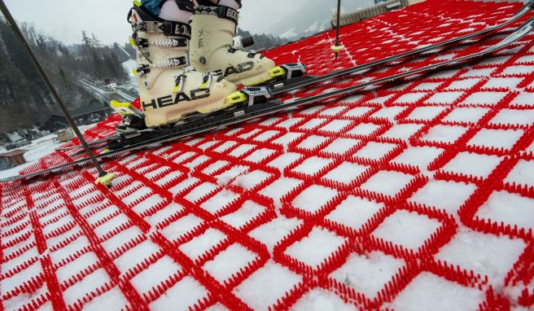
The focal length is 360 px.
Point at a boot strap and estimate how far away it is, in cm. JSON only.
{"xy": [165, 28], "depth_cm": 116.1}
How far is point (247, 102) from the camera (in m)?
1.19
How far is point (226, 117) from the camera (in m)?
1.19
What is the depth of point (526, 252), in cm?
50.2
